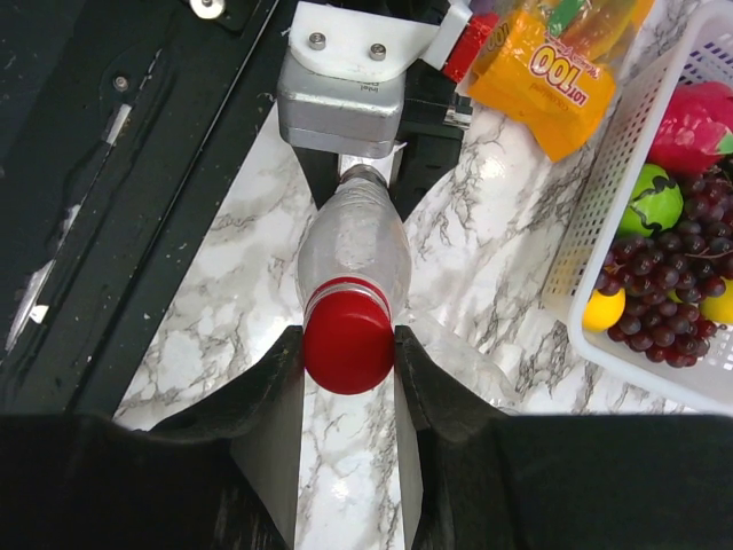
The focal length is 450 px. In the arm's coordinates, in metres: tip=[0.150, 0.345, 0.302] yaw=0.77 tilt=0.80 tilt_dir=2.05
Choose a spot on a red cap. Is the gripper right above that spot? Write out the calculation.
Red cap: pixel (349, 337)
Going straight down, the gripper lands at: (351, 336)
Offset right in the picture ~ -0.001 m
Offset up in the picture ~ 0.001 m
Picture right, in the arm's axes = (cos(yaw), sin(yaw)) = (cos(0.77), sin(0.77)) = (0.718, 0.696)
Picture up, in the arm's axes = (-sin(yaw), cos(yaw)) = (-0.696, 0.718)
Move = offset right * picture right + offset up * picture up = -0.001 * (0.718, 0.696) + 0.001 * (-0.696, 0.718) = (-0.001, 0.000) m
New position = tip + move = (0.150, 0.345) + (-0.001, 0.000) = (0.149, 0.345) m
Distance to move = sqrt((-0.001)**2 + 0.000**2) = 0.001 m
Lined up (within 0.02 m)? 0.001 < 0.02, so yes
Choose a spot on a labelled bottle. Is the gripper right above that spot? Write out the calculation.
Labelled bottle: pixel (355, 264)
Going straight down, the gripper lands at: (351, 336)
Offset right in the picture ~ 0.012 m
Offset up in the picture ~ 0.021 m
Picture right, in the arm's axes = (cos(yaw), sin(yaw)) = (cos(0.77), sin(0.77)) = (0.718, 0.696)
Picture up, in the arm's axes = (-sin(yaw), cos(yaw)) = (-0.696, 0.718)
Move = offset right * picture right + offset up * picture up = 0.012 * (0.718, 0.696) + 0.021 * (-0.696, 0.718) = (-0.006, 0.023) m
New position = tip + move = (0.150, 0.345) + (-0.006, 0.023) = (0.144, 0.368) m
Distance to move = sqrt((-0.006)**2 + 0.023**2) = 0.024 m
Lined up (within 0.02 m)? 0.024 >= 0.02, so no
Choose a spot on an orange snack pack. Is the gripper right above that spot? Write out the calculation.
Orange snack pack: pixel (551, 60)
Going straight down, the gripper lands at: (351, 336)
Offset right in the picture ~ 0.243 m
Offset up in the picture ~ 0.183 m
Picture right, in the arm's axes = (cos(yaw), sin(yaw)) = (cos(0.77), sin(0.77)) = (0.718, 0.696)
Picture up, in the arm's axes = (-sin(yaw), cos(yaw)) = (-0.696, 0.718)
Move = offset right * picture right + offset up * picture up = 0.243 * (0.718, 0.696) + 0.183 * (-0.696, 0.718) = (0.047, 0.301) m
New position = tip + move = (0.150, 0.345) + (0.047, 0.301) = (0.197, 0.646) m
Distance to move = sqrt(0.047**2 + 0.301**2) = 0.305 m
Lined up (within 0.02 m)? 0.305 >= 0.02, so no
